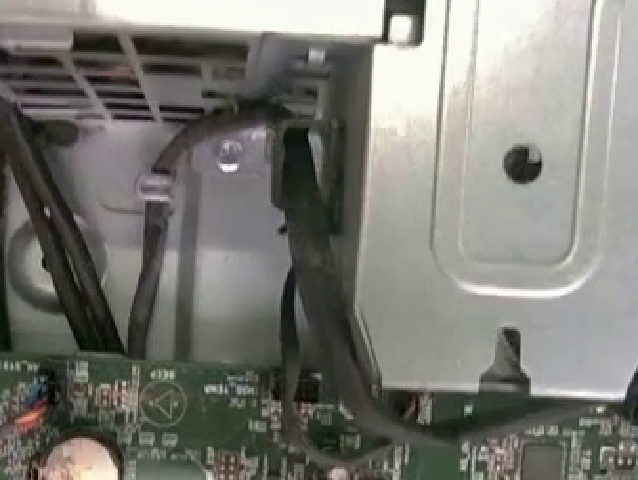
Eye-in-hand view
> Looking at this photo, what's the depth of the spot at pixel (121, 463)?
About 7.6 inches
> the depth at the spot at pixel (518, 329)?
About 4.9 inches
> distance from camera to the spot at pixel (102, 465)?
About 7.5 inches
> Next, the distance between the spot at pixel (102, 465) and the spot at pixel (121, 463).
About 0.2 inches
